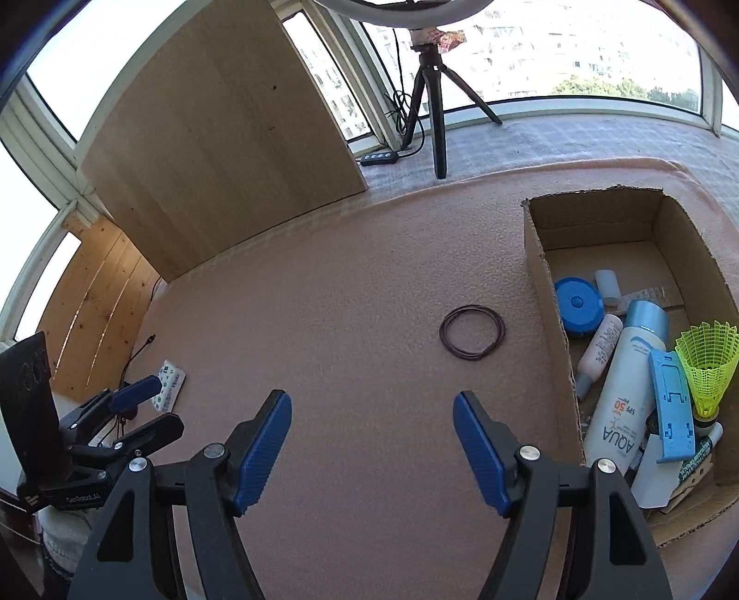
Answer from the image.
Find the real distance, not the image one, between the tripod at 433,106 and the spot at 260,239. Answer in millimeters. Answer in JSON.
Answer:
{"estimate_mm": 345}
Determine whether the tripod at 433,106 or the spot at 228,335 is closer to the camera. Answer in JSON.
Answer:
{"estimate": "tripod at 433,106"}
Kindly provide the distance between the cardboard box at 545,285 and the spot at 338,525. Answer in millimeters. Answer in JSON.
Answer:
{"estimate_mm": 238}
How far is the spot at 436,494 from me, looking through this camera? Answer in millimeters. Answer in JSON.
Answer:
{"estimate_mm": 174}
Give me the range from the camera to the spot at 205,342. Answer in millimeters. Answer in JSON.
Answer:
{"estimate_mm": 375}
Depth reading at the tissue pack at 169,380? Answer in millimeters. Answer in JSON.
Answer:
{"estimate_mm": 330}
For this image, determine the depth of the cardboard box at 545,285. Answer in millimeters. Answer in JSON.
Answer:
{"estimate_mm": 166}
